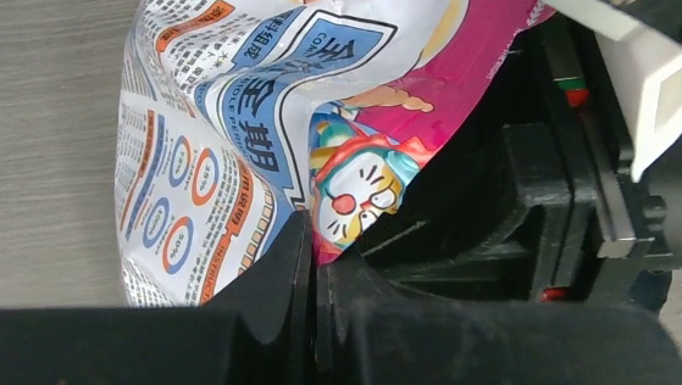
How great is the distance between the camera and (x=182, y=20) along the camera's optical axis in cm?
21.8

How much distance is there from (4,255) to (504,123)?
17.23 inches

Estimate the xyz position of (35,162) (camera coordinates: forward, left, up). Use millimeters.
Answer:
(420, 250, 24)

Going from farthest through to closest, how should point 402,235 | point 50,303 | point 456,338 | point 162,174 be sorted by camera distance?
point 50,303, point 162,174, point 402,235, point 456,338

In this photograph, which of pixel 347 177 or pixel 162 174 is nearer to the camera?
pixel 347 177

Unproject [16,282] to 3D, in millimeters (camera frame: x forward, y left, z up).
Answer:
(443, 277, -76)

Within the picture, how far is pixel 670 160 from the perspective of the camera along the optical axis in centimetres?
14.5

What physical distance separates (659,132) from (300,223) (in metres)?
0.08

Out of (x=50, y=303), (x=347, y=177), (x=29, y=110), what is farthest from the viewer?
(x=50, y=303)

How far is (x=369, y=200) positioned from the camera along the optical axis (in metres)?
0.12

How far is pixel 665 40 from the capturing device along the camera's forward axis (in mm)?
104

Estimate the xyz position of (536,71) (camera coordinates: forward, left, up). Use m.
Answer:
(0.141, -0.052, 0.033)

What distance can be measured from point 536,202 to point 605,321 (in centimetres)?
9.3

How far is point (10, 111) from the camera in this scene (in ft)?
1.34

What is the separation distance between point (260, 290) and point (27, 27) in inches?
16.19

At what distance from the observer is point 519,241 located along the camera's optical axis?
14.8cm

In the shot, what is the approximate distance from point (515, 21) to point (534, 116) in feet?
0.09

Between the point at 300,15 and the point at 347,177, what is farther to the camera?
the point at 300,15

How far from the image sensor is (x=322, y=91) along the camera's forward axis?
152 mm

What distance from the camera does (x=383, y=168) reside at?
4.94 inches

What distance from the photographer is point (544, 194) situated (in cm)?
12.3

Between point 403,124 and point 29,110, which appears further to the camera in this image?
point 29,110

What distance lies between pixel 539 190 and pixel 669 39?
4.1cm
